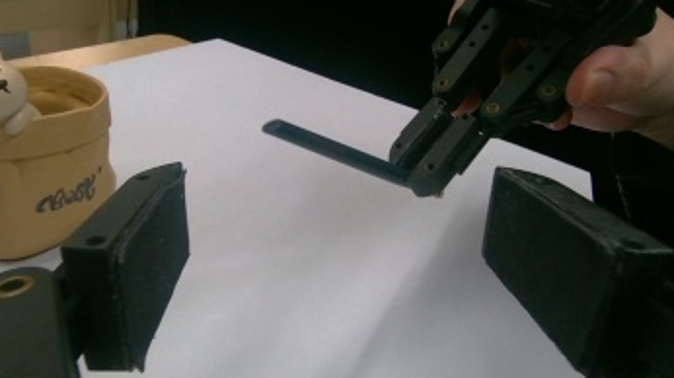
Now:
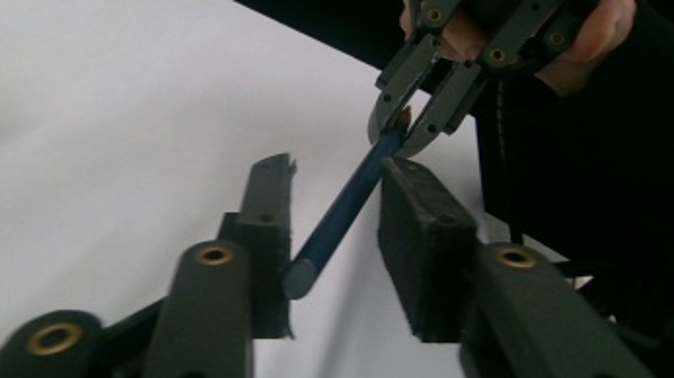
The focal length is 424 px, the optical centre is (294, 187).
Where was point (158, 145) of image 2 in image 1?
[266, 218]
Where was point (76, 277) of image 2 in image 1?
[200, 332]
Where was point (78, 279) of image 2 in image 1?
[201, 334]
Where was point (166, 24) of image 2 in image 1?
[274, 110]
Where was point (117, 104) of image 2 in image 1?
[234, 184]
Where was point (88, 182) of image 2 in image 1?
[210, 252]
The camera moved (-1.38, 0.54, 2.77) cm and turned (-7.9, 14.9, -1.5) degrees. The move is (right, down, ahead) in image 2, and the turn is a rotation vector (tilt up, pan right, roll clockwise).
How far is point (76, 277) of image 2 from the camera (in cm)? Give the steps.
In image 1: (200, 332)
Lens distortion: small
Corrected for the turn = (200, 332) rotated by (7.9, -14.9, 1.5) degrees = (77, 276)
Shift in x = 77 − 76 = 1 px, too small to triangulate
Estimated depth ≈ 16.4 cm
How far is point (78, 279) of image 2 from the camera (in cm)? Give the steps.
In image 1: (201, 334)
Lens distortion: small
Corrected for the turn = (201, 334) rotated by (7.9, -14.9, 1.5) degrees = (78, 278)
Shift in y = 278 − 279 = -1 px, too small to triangulate
Estimated depth ≈ 16.4 cm
